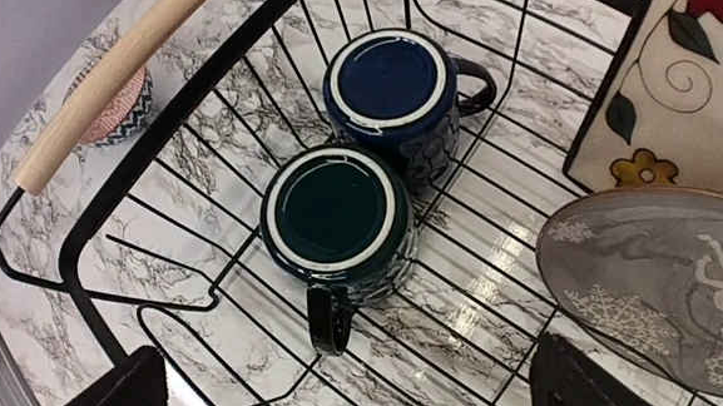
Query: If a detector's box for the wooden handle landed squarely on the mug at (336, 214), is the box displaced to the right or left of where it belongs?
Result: Right
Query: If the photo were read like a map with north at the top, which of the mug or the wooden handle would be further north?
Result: The wooden handle
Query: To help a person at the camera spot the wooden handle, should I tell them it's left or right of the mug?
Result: Left
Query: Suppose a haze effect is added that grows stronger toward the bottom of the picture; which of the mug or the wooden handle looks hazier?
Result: The mug
